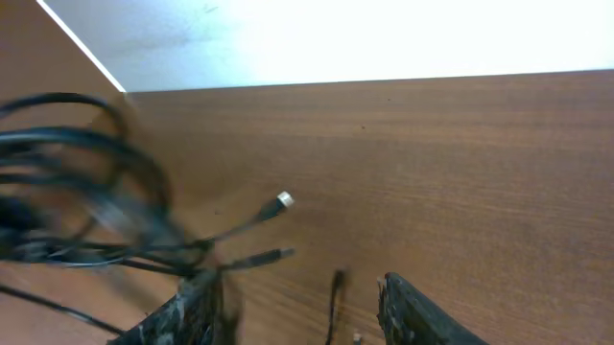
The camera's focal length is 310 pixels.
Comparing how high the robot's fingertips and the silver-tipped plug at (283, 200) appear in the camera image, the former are lower.
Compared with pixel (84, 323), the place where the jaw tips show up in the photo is higher.
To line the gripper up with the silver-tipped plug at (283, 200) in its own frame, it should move 0.03 metres left and 0.15 metres down.
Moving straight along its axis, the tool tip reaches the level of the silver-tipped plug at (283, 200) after 0.31 metres.
